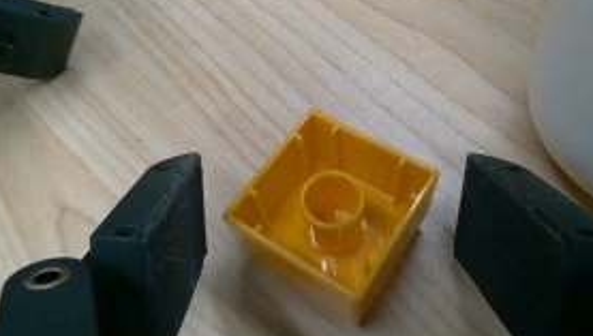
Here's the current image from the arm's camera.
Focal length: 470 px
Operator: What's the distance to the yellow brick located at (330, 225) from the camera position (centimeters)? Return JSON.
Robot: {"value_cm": 8.9}
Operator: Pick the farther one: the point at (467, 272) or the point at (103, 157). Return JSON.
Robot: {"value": "point at (103, 157)"}
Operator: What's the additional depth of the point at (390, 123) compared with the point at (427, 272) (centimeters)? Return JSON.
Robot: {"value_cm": 2.2}
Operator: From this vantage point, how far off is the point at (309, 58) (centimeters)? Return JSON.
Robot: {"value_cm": 14.3}
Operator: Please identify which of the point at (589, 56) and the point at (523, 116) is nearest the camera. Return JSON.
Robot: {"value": "point at (589, 56)"}
